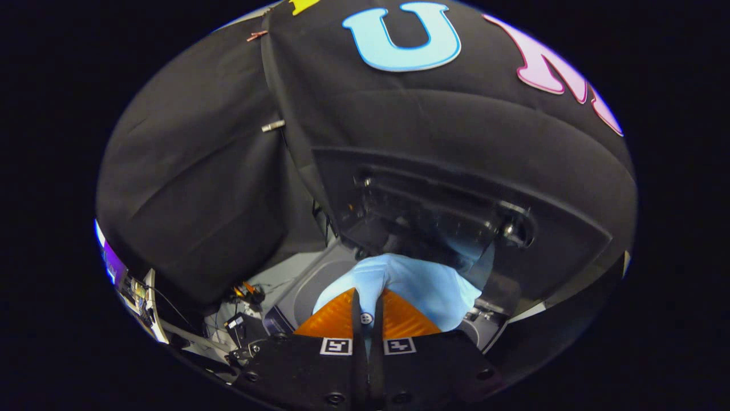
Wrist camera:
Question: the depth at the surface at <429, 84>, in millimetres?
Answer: 324

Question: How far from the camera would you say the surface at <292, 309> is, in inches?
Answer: 13.0

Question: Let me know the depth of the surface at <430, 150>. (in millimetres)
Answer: 464

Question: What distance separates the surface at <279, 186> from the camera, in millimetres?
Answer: 878

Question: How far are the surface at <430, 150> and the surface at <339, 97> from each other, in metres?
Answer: 0.362

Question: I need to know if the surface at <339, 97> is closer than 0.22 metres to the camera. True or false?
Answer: false

